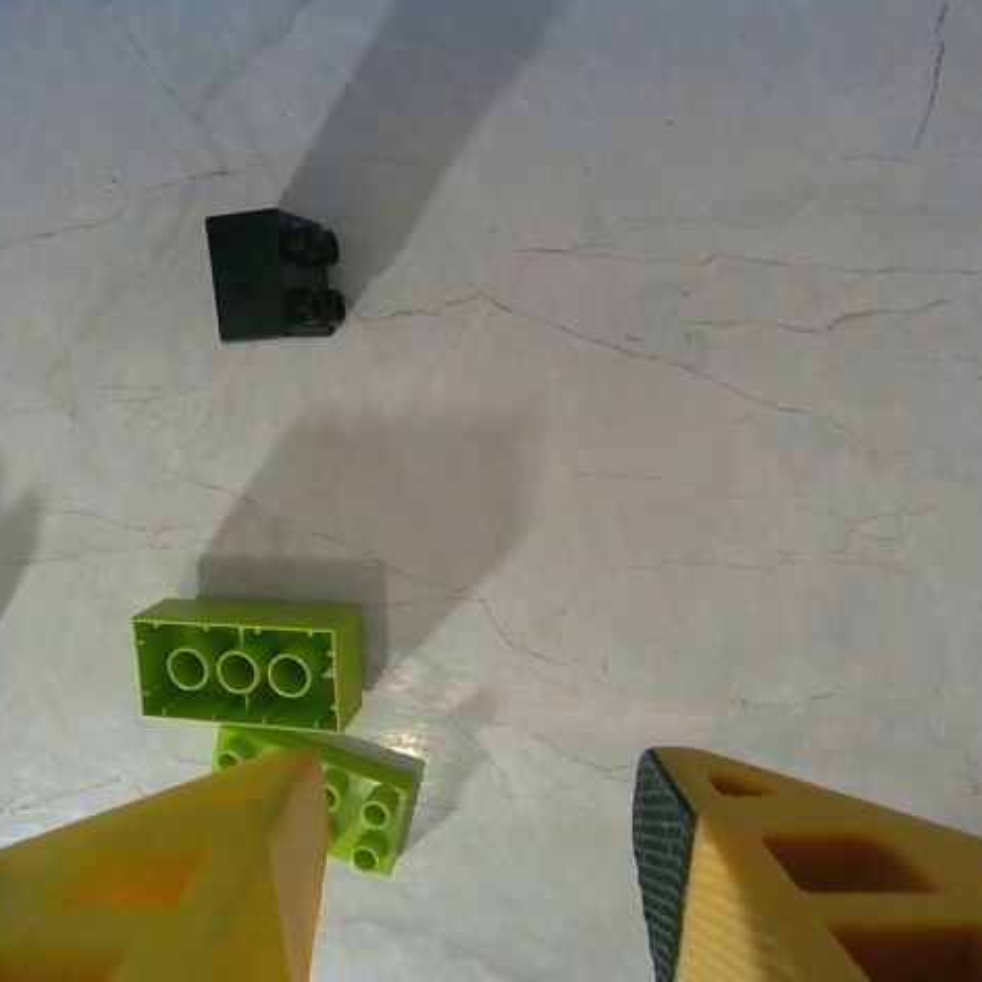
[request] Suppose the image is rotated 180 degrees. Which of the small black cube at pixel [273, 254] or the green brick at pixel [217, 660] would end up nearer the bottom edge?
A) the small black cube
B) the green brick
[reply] A
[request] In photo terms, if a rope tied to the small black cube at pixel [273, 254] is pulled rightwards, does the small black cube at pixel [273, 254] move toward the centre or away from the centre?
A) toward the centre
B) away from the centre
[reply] A
